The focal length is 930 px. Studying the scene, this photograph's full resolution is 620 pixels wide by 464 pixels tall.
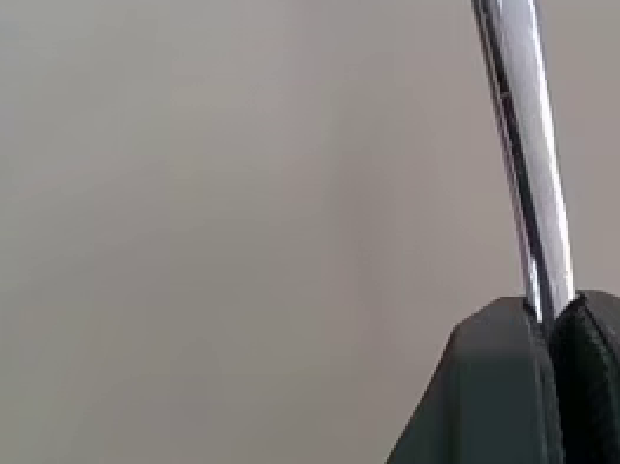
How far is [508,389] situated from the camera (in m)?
0.071

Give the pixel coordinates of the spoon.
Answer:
[508, 12]

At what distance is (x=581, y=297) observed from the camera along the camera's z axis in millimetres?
86

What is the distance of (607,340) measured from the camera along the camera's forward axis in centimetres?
7.6

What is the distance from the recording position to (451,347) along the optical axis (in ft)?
0.254
